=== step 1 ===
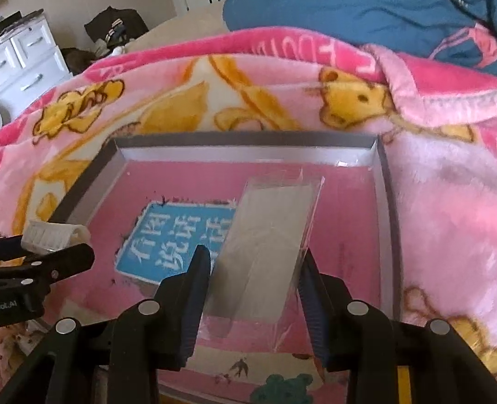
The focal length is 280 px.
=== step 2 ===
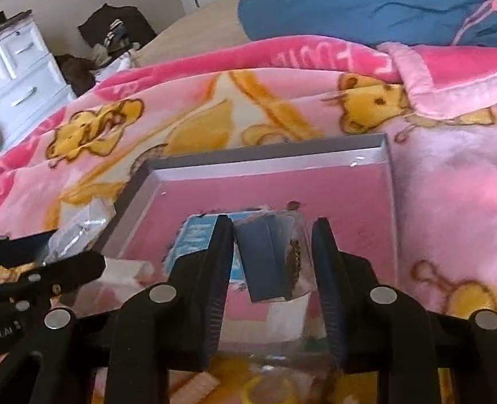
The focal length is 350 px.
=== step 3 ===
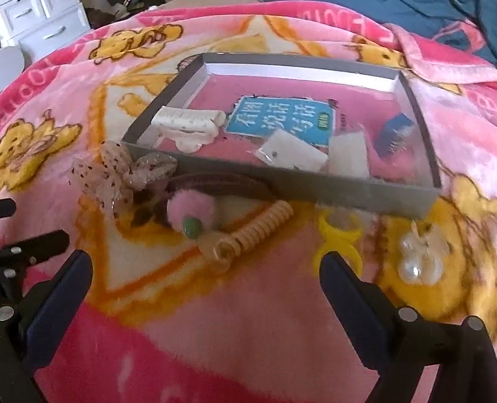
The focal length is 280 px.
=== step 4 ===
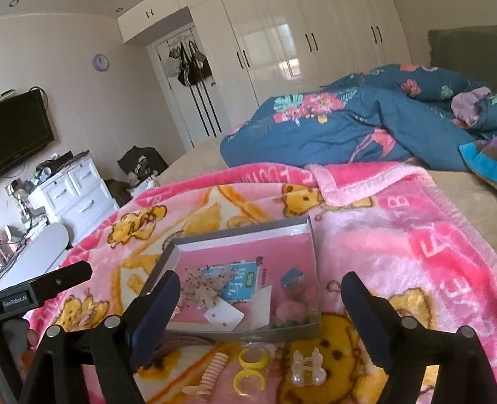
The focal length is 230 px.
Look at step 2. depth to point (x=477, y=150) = 302 mm.
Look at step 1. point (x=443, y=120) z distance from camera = 267 mm.
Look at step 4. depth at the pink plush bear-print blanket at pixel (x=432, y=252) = 259 mm.
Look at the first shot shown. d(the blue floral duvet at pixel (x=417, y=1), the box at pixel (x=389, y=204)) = 362 mm.
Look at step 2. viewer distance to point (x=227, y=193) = 403 mm.
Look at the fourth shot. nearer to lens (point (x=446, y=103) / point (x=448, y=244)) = Point (x=448, y=244).
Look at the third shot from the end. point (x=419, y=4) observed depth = 418 mm.
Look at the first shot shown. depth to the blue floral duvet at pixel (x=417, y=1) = 296 mm.
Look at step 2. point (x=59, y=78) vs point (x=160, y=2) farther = Point (x=160, y=2).
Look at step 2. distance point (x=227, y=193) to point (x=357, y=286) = 325 mm.
